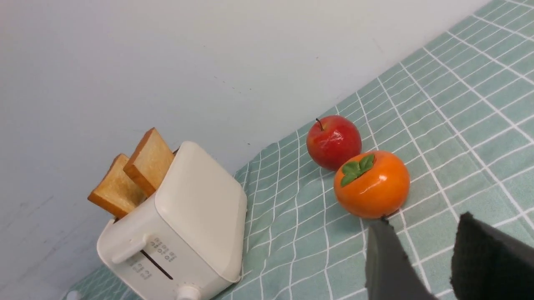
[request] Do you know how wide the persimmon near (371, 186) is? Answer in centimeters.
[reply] 8.1 cm
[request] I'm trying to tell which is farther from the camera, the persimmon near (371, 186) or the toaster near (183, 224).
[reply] the toaster
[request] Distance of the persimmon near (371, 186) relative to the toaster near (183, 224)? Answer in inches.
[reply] 9.1 in
